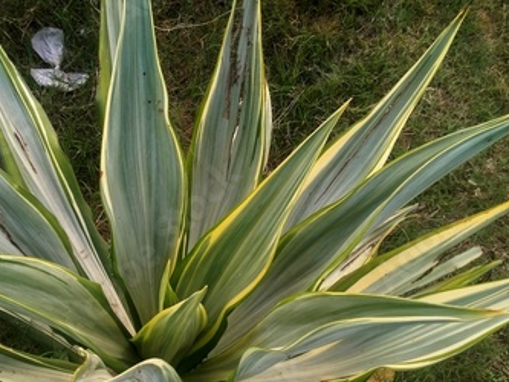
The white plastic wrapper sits 2.51m from the camera.
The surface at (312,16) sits 2.58m from the camera.
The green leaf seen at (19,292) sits 1.66m from the camera.
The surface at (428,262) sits 1.98m from the camera.
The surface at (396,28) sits 2.60m from the camera.
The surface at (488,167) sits 2.56m from the camera.
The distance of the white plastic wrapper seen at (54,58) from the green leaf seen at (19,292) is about 0.97m.
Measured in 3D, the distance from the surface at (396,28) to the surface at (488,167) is 0.35m.
